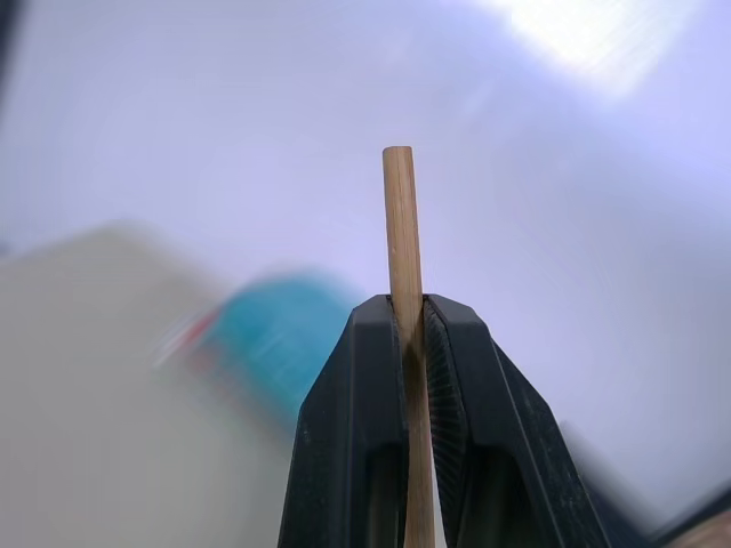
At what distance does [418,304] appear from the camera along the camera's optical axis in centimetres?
9.4

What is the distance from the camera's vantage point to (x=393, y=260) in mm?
97

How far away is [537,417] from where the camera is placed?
0.06 metres

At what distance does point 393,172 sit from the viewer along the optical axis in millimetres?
100

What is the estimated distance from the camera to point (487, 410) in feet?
0.20

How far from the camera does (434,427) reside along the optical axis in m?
0.07

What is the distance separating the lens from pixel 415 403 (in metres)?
0.09

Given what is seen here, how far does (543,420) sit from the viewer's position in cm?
6.3

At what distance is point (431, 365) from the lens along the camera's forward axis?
0.264 feet

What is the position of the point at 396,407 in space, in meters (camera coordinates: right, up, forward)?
(0.004, -0.018, 0.062)
